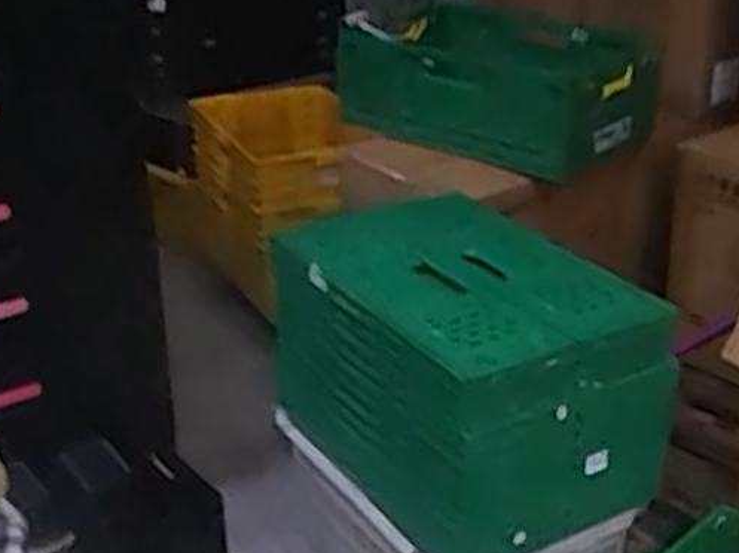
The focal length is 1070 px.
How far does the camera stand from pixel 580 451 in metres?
1.57

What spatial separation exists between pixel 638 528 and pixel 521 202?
28.95 inches

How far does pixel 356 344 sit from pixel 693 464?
0.87 meters

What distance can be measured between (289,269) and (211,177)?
1.11m

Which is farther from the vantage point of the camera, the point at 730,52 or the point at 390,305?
the point at 730,52

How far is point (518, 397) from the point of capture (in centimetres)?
149.3

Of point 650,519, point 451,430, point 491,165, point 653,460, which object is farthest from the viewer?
point 491,165

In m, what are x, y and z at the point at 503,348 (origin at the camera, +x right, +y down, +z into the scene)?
(0.192, 0.104, 1.531)

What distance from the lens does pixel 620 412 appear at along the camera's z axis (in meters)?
1.58

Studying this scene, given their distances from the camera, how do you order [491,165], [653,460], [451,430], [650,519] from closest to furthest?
[451,430], [653,460], [650,519], [491,165]

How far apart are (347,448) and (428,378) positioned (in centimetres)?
33.1

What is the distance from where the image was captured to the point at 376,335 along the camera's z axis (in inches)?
64.82

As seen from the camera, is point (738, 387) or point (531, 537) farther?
point (738, 387)

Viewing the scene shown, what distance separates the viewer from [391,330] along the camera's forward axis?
1.61 m

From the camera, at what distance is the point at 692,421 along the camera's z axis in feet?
7.22

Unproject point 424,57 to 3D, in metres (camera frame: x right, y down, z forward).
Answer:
(0.127, -0.506, 2.474)

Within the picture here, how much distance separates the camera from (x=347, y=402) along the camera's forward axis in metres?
1.77

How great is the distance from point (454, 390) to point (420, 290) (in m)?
0.34

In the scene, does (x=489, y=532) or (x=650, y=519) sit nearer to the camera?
(x=489, y=532)

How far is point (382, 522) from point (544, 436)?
1.157ft

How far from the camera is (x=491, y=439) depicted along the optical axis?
1.47 m

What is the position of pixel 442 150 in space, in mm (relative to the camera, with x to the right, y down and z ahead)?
(167, -288, 2458)

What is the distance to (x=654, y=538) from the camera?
6.846ft
